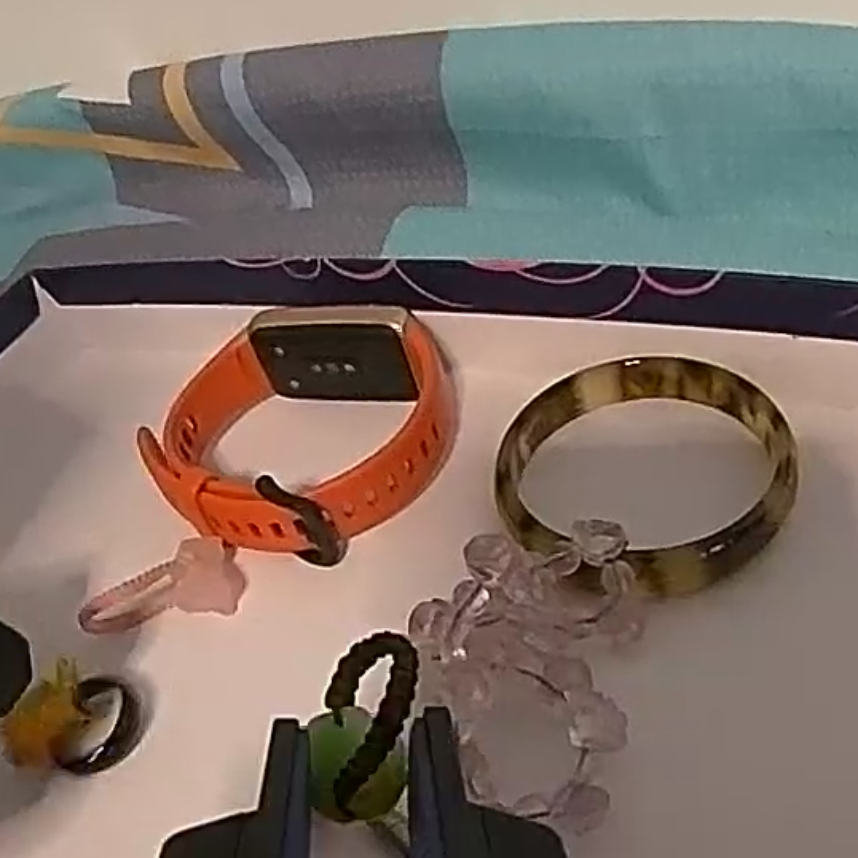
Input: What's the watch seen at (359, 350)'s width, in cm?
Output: Around 6.6 centimeters across.
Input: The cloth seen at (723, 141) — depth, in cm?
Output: About 25.9 centimeters.
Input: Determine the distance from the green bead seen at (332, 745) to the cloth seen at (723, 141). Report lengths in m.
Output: Around 0.224 meters.
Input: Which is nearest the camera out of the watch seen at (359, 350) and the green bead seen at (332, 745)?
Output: Closer: the green bead
